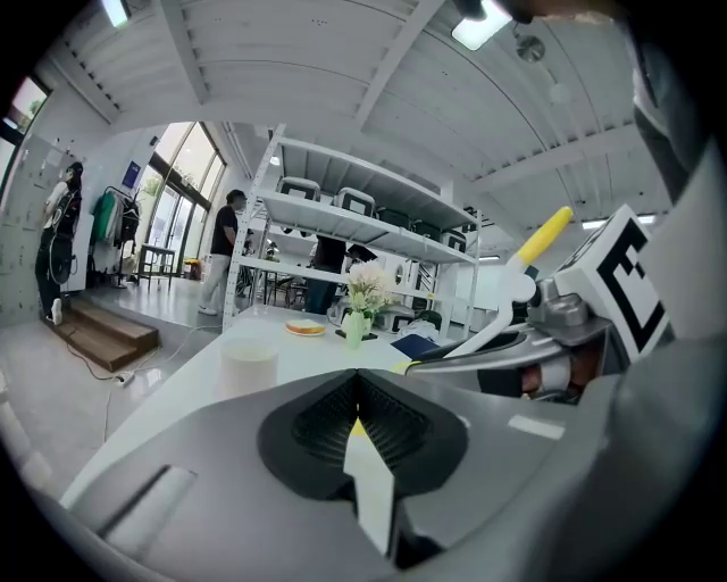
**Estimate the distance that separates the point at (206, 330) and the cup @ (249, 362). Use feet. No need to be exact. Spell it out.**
Six feet.

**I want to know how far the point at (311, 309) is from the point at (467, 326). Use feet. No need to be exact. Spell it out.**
Five feet.

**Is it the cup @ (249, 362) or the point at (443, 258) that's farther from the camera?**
The point at (443, 258).

